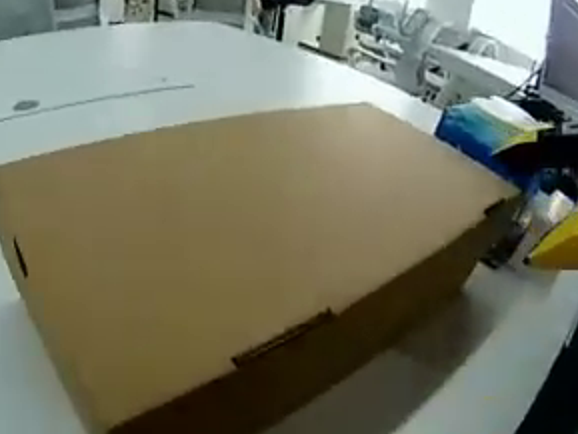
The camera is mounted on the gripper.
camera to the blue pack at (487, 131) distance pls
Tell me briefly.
The blue pack at (487, 131) appears at a camera distance of 0.346 meters.

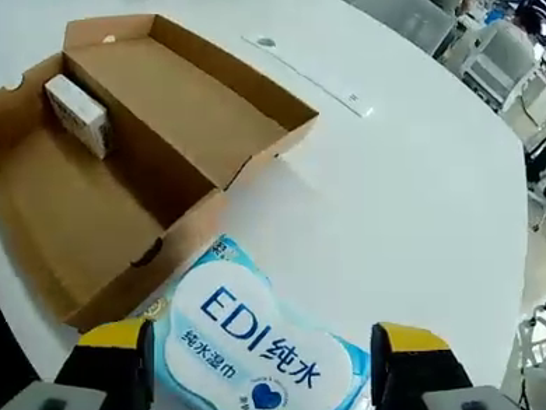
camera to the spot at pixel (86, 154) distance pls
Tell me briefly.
The spot at pixel (86, 154) appears at a camera distance of 0.305 meters.

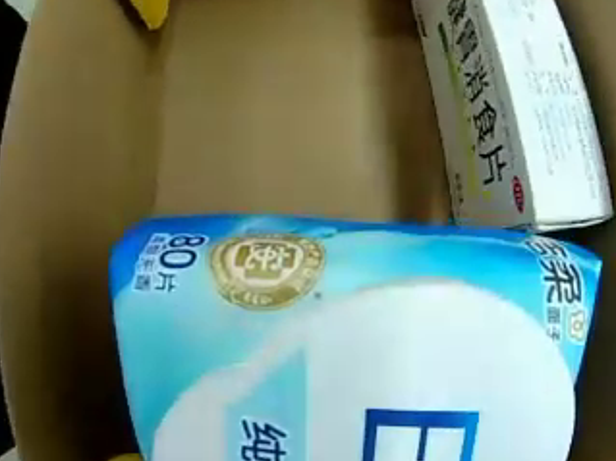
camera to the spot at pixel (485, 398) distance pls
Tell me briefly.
The spot at pixel (485, 398) appears at a camera distance of 0.054 meters.

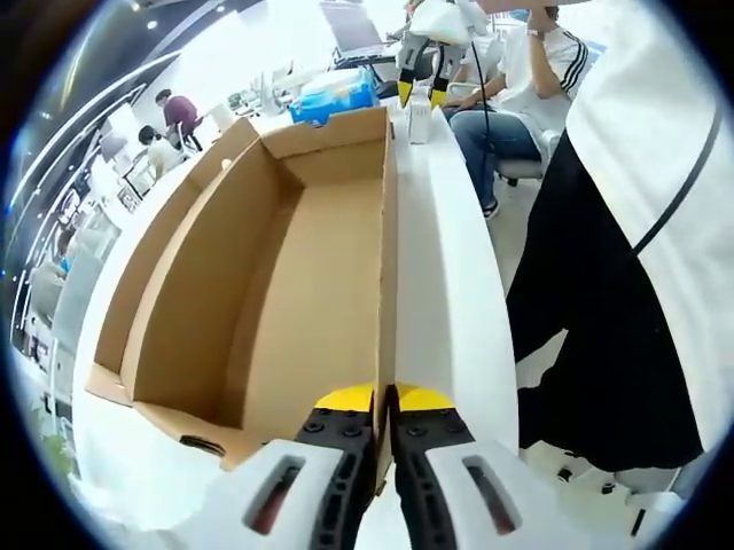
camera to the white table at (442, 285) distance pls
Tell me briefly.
The white table at (442, 285) appears at a camera distance of 0.189 meters.

